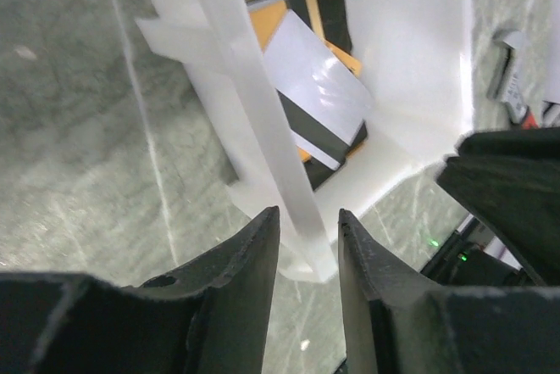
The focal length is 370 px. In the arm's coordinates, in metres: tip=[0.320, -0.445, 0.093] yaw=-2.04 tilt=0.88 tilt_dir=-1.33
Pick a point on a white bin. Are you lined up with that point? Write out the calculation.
White bin: at (407, 2)
Going straight down, the gripper lands at: (308, 215)
Offset right in the image ≈ 0.080 m
Offset up in the image ≈ 0.084 m
Image right, in the arm's axes = (cos(yaw), sin(yaw)) = (cos(-2.04), sin(-2.04)) = (-0.452, -0.892)
Image up, in the arm's axes = (-sin(yaw), cos(yaw)) = (0.892, -0.452)
Move = offset right * image right + offset up * image up = 0.080 * (-0.452, -0.892) + 0.084 * (0.892, -0.452) = (0.039, -0.109) m
Goal = tip + move = (0.320, -0.445) + (0.039, -0.109) = (0.359, -0.554) m
Distance to move = sqrt(0.039^2 + (-0.109)^2) = 0.116 m
Lined up (within 0.02 m)? 0.116 >= 0.02, so no
